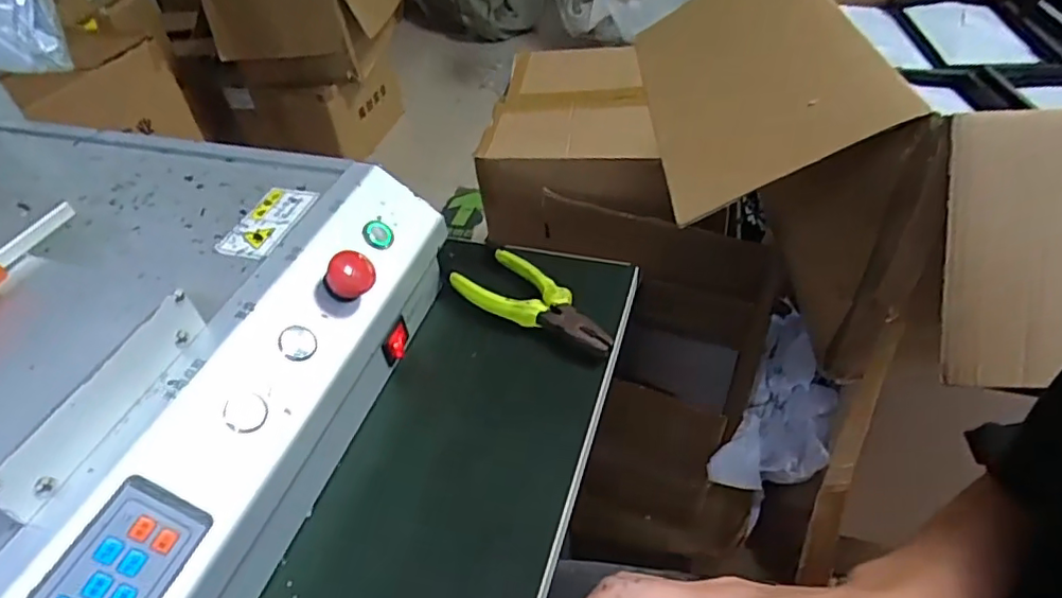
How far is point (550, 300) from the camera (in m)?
0.466
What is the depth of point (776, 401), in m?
0.648
